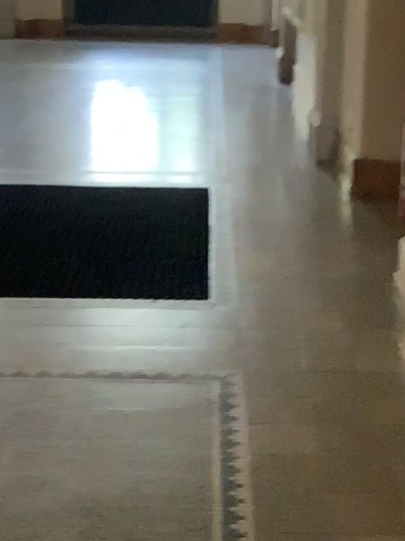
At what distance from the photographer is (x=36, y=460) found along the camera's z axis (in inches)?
123

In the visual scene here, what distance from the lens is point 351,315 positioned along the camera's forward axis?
431cm

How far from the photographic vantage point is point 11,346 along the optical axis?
3944mm

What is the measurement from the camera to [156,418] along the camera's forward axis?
3.41m

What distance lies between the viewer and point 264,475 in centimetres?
308

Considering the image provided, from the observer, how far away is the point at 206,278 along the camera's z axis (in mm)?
4677
